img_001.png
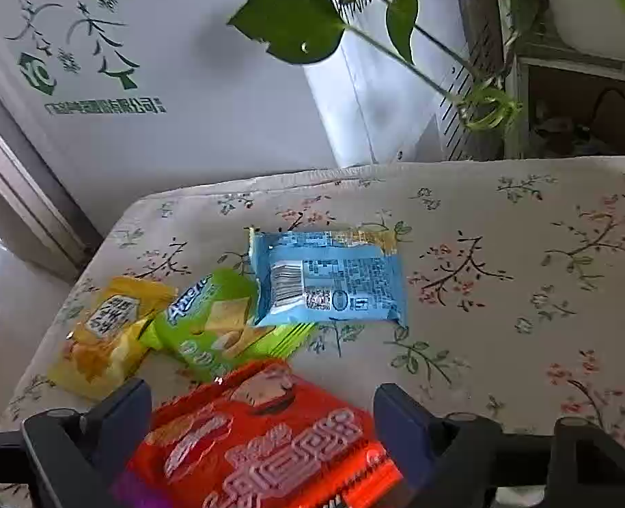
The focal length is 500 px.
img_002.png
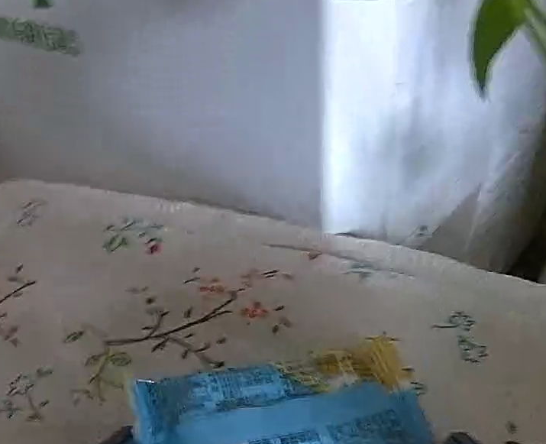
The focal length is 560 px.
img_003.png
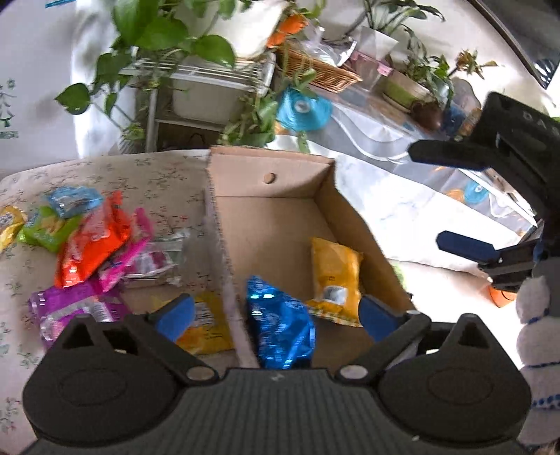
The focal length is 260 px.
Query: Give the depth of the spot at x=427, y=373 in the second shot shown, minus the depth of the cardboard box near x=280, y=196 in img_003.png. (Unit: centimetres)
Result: -22.1
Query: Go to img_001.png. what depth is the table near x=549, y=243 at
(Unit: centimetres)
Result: 25.6
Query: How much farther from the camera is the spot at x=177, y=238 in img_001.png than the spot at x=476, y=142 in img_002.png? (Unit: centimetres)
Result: 5.6
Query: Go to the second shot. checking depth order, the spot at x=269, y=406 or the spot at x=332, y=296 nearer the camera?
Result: spot at x=269, y=406
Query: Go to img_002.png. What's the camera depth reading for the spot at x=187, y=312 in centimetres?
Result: 19.3
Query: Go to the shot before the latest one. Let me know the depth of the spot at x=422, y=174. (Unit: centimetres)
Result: 25.3
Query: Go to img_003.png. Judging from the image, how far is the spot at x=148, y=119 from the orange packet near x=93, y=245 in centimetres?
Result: 47.2
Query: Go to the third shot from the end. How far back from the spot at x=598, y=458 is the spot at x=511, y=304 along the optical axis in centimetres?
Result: 16.4
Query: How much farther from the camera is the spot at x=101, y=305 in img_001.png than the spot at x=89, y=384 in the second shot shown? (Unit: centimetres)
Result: 12.8
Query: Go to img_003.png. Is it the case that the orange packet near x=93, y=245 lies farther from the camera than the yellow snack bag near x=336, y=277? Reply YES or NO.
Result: NO.
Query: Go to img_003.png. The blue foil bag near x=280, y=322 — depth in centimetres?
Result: 19.3
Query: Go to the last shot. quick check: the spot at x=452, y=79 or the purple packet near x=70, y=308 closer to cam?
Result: purple packet near x=70, y=308
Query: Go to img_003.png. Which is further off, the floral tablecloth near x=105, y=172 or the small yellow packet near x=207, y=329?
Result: floral tablecloth
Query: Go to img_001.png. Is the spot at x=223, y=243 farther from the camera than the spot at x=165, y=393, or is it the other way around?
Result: spot at x=223, y=243
